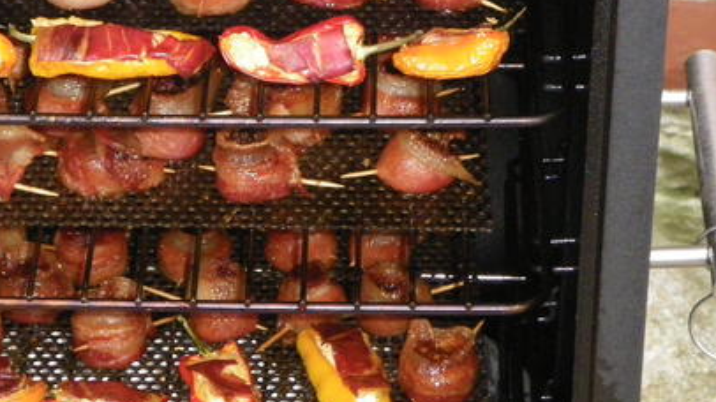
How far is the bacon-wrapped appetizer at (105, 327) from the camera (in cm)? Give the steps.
Edge pixels: (112, 277), (111, 371)
True size: about 4.4 cm
Size in the image = sqrt((112 - 111)^2 + (371 - 277)^2) = 94 px
Focal length: about 3020 px
Depth = focal length * true size / size in the image = 3020 * 4.4 / 94 = 141.4 cm
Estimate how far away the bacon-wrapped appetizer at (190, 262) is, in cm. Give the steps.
Edge pixels: (156, 254), (234, 254)
True size: about 3.8 cm
Size in the image = 234 - 156 = 78 px
Depth = focal length * true size / size in the image = 3020 * 3.8 / 78 = 147.1 cm
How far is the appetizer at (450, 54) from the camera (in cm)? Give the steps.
Edge pixels: (391, 57), (508, 50)
True size: about 4.7 cm
Size in the image = sqrt((508 - 391)^2 + (57 - 50)^2) = 117 px
Depth = focal length * true size / size in the image = 3020 * 4.7 / 117 = 121.3 cm
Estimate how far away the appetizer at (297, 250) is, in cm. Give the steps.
Edge pixels: (265, 254), (338, 251)
True size: about 3.7 cm
Size in the image = sqrt((338 - 265)^2 + (254 - 251)^2) = 73 px
Depth = focal length * true size / size in the image = 3020 * 3.7 / 73 = 153.1 cm
